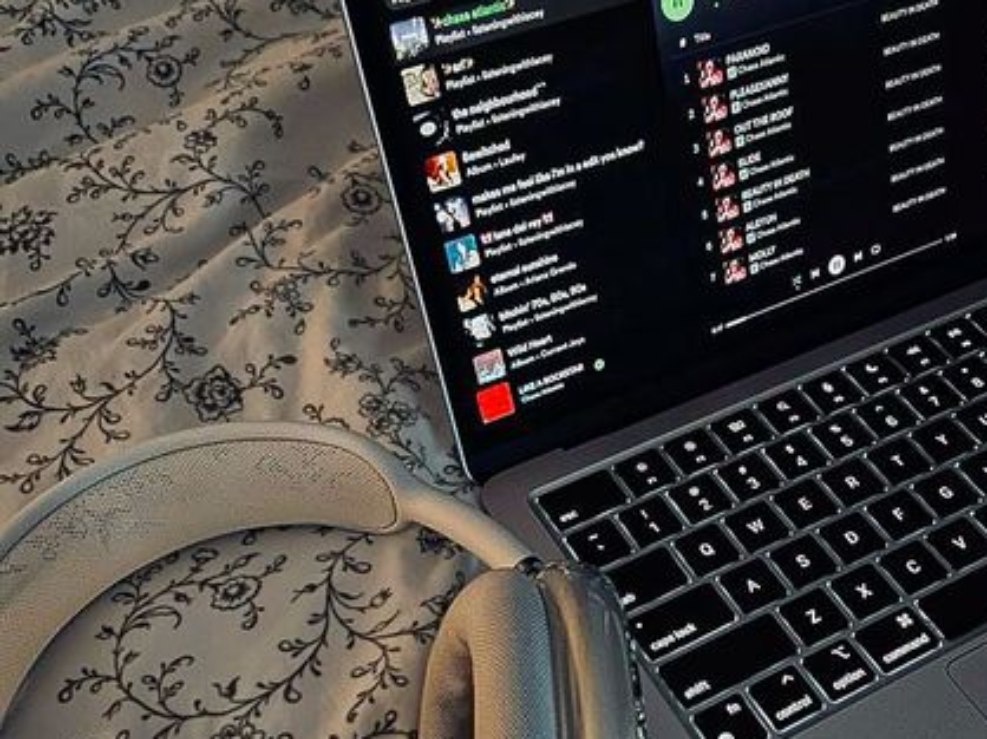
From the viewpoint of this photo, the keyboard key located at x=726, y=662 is 53.1 centimeters away.
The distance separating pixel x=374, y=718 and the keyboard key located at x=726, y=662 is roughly 9.2 centimeters.
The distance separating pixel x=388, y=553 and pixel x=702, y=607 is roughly 9.2 centimeters.
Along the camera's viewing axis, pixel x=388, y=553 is 57.4 centimeters out.
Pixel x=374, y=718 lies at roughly 53.4 centimeters from the camera.
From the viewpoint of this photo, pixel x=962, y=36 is 60.8 centimeters away.
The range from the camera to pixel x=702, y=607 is 54.2 centimeters.
